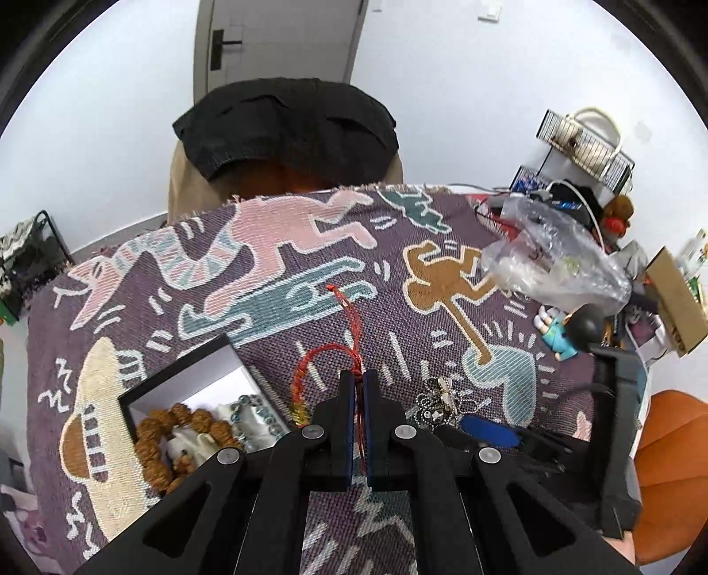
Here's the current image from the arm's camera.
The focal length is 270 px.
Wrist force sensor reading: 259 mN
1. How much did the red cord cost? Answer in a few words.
Can't tell from the photo.
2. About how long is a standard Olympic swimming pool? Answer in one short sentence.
An Olympic swimming pool is 50 metres long.
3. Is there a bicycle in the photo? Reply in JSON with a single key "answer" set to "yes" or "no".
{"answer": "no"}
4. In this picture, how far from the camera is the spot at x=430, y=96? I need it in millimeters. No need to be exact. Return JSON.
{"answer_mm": 848}
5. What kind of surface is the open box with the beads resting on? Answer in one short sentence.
It is resting on a patterned woven cloth.
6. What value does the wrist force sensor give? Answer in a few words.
259 mN
